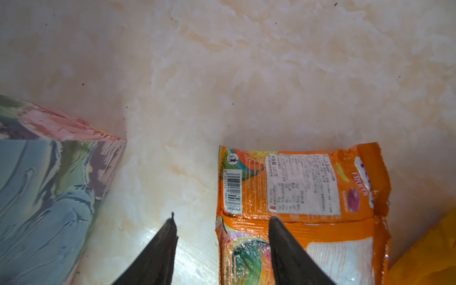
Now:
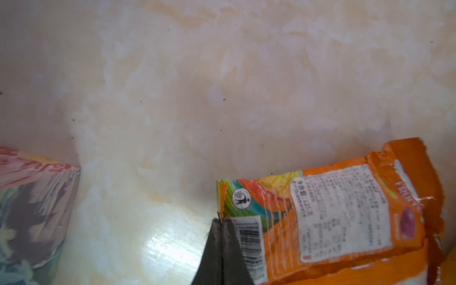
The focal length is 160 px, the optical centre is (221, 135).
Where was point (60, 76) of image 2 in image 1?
[122, 77]
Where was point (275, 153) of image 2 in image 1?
[267, 148]
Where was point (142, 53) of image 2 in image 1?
[179, 66]
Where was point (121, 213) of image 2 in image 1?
[150, 177]
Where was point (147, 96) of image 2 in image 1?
[178, 96]
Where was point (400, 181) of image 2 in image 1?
[356, 172]
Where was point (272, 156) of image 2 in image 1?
[264, 150]
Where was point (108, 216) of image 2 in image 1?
[141, 178]
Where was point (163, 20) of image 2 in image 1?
[196, 45]
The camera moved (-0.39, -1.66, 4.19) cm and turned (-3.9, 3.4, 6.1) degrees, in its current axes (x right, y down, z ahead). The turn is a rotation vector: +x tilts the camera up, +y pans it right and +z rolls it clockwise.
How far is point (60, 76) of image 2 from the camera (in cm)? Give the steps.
Same point in image 1: (122, 77)
Lens distortion: small
Without the rotation = (122, 77) rotated by (3.9, -3.4, -6.1) degrees = (99, 74)
Shift in x = 99 - 60 = 39 px
Pixels from centre = 99 - 221 = -122 px
Depth = (focal length * move right - pixels from centre * move ahead) / shift = (160 * (-0.39) - (-122) * 4.19) / 39 = (-62.4 - (-511.18)) / 39 = 448.78 / 39 = 11.5 cm
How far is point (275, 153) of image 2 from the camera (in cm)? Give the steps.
Same point in image 1: (267, 148)
Lens distortion: small
Without the rotation = (267, 148) rotated by (3.9, -3.4, -6.1) degrees = (257, 133)
Shift in y = 133 - 153 = -20 px
Pixels from centre = 133 - 135 = -2 px
Depth = (focal length * move down - pixels from centre * move ahead) / shift = (160 * (-1.66) - (-2) * 4.19) / (-20) = (-265.6 - (-8.38)) / (-20) = -257.22 / (-20) = 12.9 cm
